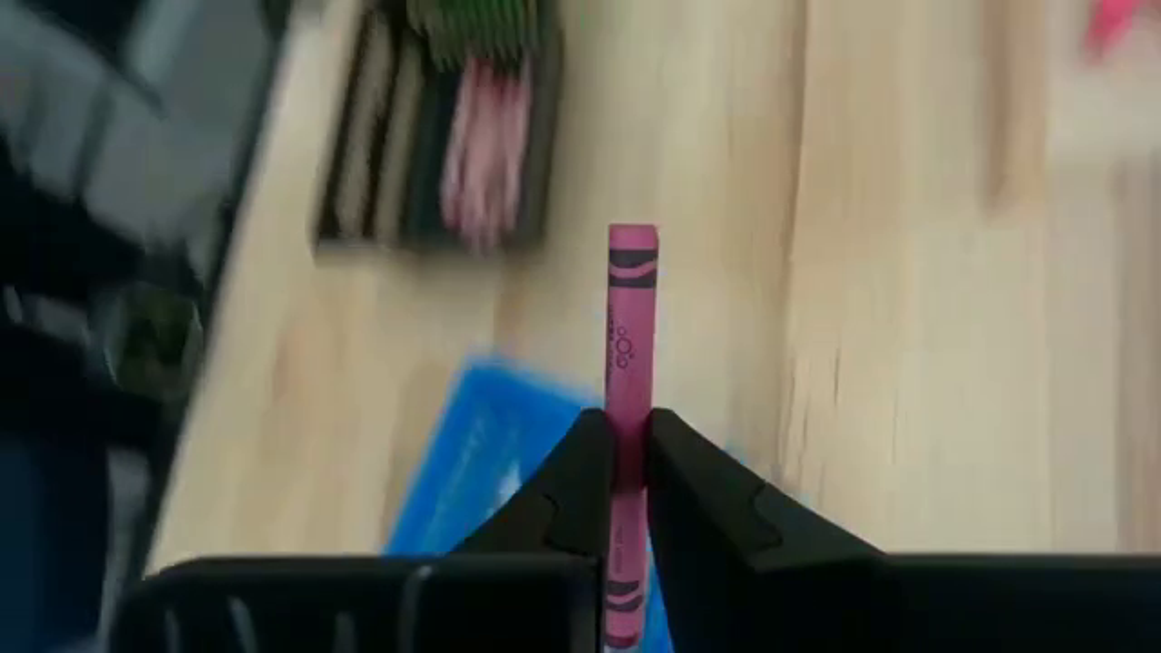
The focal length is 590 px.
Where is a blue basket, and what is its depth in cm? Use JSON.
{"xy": [510, 416], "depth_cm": 24.9}
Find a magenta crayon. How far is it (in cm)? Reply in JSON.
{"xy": [630, 236], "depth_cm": 9.4}
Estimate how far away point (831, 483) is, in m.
0.230
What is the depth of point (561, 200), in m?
0.302
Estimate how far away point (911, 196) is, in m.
0.246
